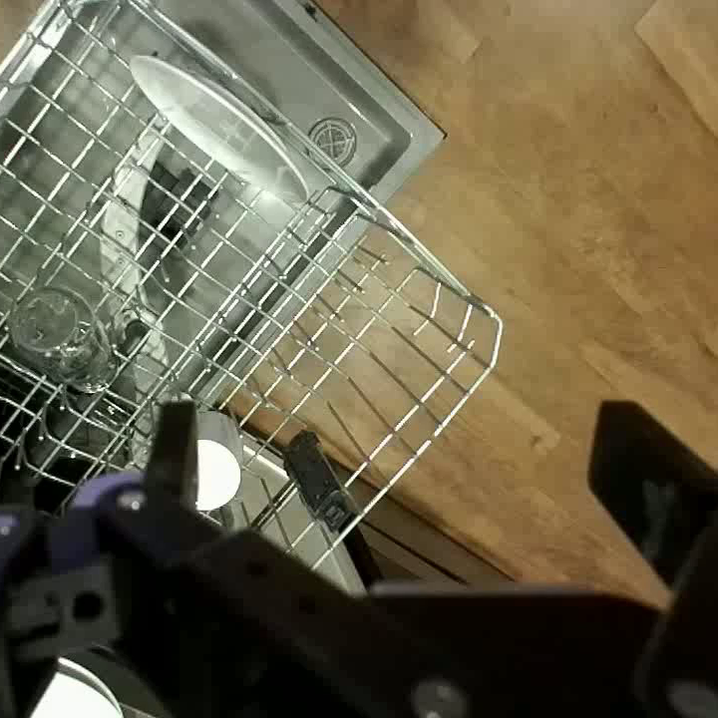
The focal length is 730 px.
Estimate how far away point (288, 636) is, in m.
0.080
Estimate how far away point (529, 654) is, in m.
0.085
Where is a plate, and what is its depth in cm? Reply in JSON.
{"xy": [247, 153], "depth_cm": 67.4}
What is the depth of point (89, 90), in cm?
74.7
